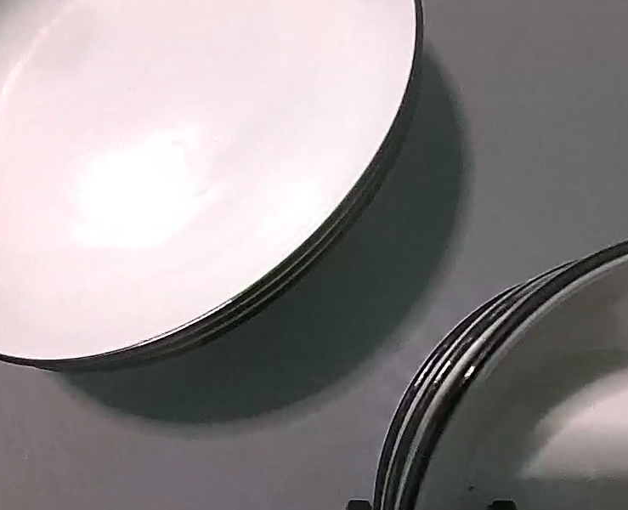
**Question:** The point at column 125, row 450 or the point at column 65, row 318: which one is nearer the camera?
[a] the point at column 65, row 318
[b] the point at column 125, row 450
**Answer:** [a] the point at column 65, row 318

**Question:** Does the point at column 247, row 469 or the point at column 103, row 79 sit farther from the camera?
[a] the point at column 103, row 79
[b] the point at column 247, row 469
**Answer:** [a] the point at column 103, row 79

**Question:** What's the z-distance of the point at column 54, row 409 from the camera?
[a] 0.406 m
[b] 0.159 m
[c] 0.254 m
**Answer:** [b] 0.159 m

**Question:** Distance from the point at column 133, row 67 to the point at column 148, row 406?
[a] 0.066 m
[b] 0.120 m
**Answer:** [b] 0.120 m

